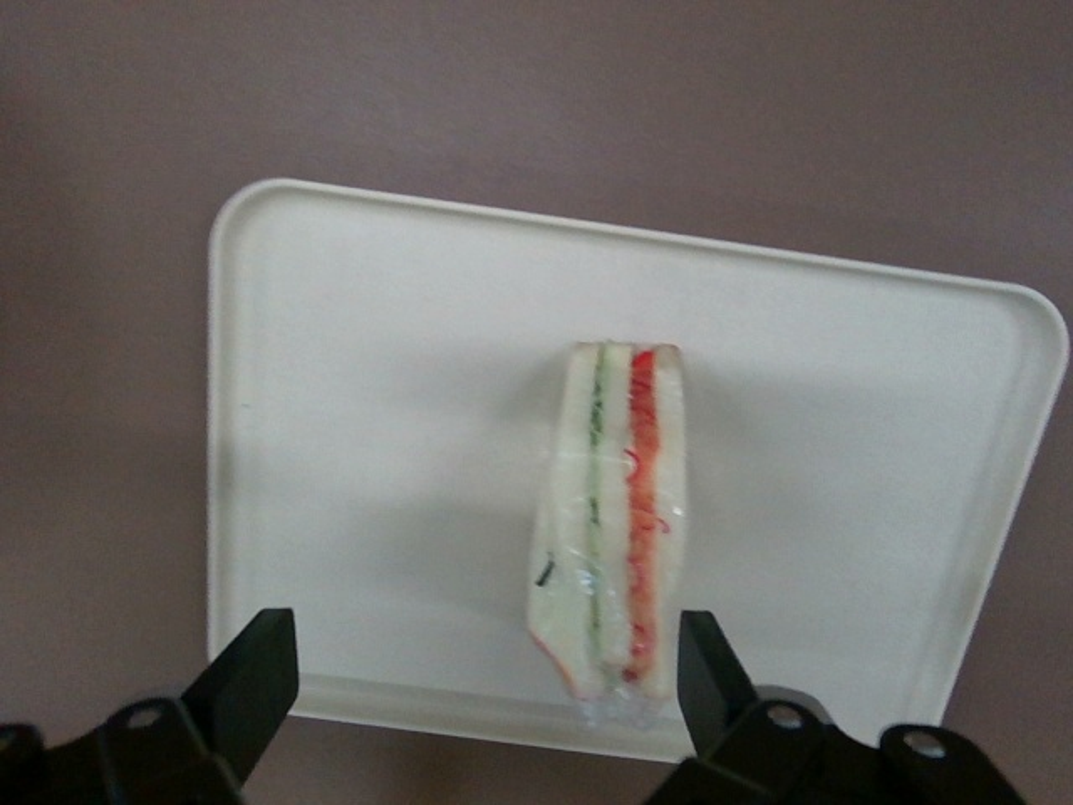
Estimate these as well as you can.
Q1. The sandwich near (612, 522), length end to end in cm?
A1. 13.9 cm

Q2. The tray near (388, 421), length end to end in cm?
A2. 38.8 cm

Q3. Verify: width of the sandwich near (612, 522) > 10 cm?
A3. no

